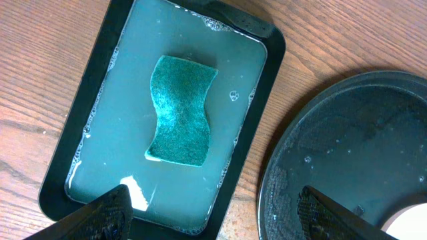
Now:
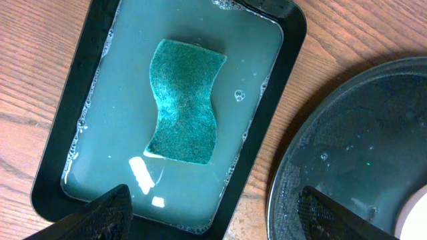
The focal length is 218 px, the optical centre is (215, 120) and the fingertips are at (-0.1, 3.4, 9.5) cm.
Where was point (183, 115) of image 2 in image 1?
[180, 121]
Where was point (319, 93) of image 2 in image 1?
[300, 102]
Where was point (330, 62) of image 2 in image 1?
[309, 75]
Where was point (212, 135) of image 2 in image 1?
[206, 139]
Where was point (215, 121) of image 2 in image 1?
[208, 127]
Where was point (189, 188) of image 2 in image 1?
[185, 190]
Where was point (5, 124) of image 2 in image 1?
[14, 131]
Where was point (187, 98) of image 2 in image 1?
[183, 106]
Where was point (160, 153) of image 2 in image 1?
[159, 155]
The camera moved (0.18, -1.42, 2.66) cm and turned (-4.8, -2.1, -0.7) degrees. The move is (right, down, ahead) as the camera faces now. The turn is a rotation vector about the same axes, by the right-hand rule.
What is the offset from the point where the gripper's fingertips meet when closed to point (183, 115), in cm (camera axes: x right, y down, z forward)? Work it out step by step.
In image 1: (180, 121)
Lens distortion: small
Without the rotation = (180, 121) rotated by (4.8, 2.1, 0.7) degrees = (188, 102)
Parallax in y = 102 - 115 = -13 px
Pixels from centre = 102 - 120 = -18 px
Depth = (focal length · move down - pixels from centre · move ahead) / parallax = (218 · (-1.42) - (-18) · 2.66) / (-13) = (-309.56 - (-47.88)) / (-13) = -261.68 / (-13) = 20.1 cm
Right of the camera = (x - centre x) · depth / focal length = (183 - 215) · 20.1 / 218 = -3.0 cm
Down from the camera = (y - centre y) · depth / focal length = (115 - 120) · 20.1 / 218 = -0.5 cm
Offset = (right, down, depth) - fingertips = (-3.0, -0.5, 20.1) - (-0.1, 3.4, 9.5) = (-2.9, -3.9, 10.6) cm
Between the fingers? no
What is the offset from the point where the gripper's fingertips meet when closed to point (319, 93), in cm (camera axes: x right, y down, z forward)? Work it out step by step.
In image 1: (300, 102)
Lens distortion: small
Without the rotation = (300, 102) rotated by (4.8, 2.1, 0.7) degrees = (311, 84)
Parallax in y = 84 - 93 = -9 px, too small to triangulate
Estimated depth ≈ 26.1 cm
Right of the camera = (x - centre x) · depth / focal length = (319 - 215) · 26.1 / 218 = 12.5 cm
Down from the camera = (y - centre y) · depth / focal length = (93 - 120) · 26.1 / 218 = -3.2 cm
Offset = (right, down, depth) - fingertips = (12.5, -3.2, 26.1) - (-0.1, 3.4, 9.5) = (12.6, -6.6, 16.6) cm
Between the fingers? no
